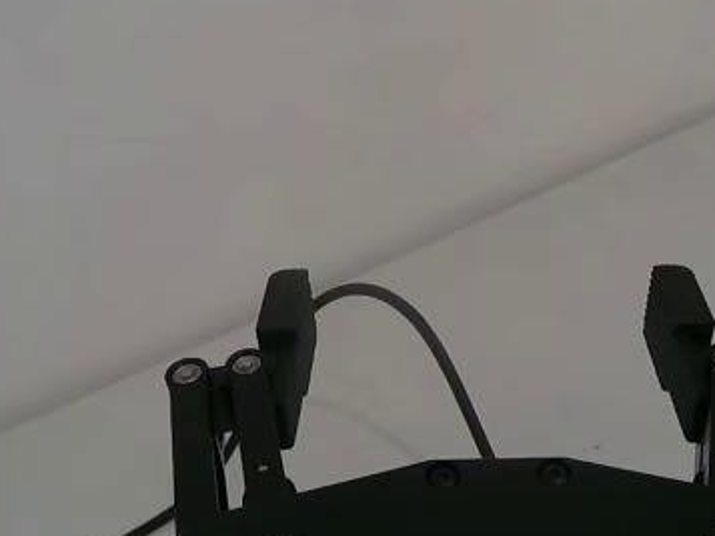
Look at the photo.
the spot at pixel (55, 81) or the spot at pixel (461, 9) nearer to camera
spot at pixel (55, 81)
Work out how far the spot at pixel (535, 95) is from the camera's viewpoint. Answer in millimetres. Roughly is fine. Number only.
453
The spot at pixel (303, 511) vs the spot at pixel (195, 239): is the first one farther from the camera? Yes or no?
no
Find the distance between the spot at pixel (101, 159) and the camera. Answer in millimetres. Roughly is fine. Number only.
381
